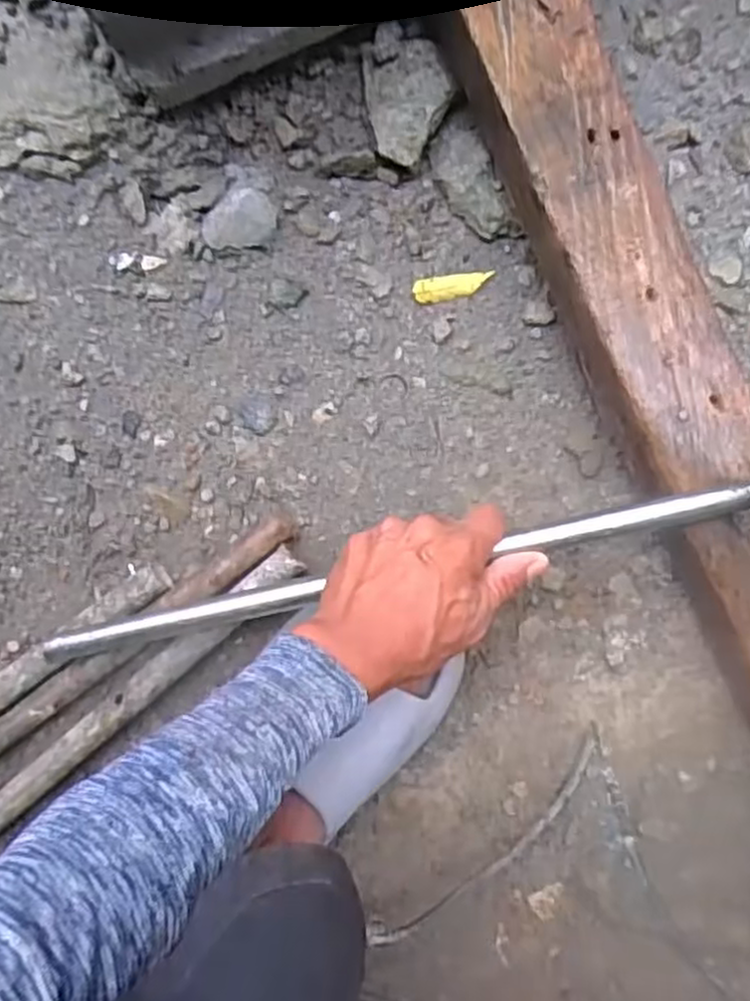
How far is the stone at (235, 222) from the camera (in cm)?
51.3
